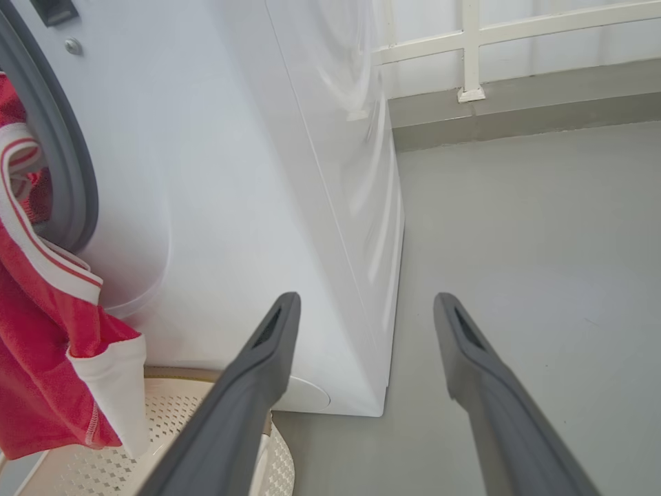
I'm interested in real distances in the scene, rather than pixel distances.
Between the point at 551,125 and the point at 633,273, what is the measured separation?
50.2 centimetres

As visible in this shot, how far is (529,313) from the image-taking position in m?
0.474

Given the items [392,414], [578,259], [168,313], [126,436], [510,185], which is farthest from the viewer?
[510,185]

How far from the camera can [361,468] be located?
1.295 feet

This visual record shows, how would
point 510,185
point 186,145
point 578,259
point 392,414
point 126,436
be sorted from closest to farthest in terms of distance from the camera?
point 186,145 < point 126,436 < point 392,414 < point 578,259 < point 510,185

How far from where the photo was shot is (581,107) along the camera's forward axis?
0.773 m

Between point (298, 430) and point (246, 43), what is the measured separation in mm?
445

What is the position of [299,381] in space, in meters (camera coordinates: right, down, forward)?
(-0.033, 0.145, 0.372)

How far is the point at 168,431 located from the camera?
48.3 cm

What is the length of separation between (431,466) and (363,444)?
0.083m

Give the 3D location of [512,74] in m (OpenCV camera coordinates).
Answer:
(0.553, -0.527, 0.983)

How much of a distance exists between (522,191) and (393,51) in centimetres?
51.4

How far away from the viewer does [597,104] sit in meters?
0.758

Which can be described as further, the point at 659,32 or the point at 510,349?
the point at 659,32

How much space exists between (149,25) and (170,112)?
41 mm

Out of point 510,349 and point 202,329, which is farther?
point 510,349

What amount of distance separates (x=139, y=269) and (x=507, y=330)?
0.458 metres

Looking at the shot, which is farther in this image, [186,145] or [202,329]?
[202,329]

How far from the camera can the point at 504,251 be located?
1.889 ft

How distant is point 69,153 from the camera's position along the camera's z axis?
0.242m

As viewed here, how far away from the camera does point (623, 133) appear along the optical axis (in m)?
0.727

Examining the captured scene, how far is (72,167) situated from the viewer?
0.251 m

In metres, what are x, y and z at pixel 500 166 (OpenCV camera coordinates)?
(0.396, -0.190, 0.763)
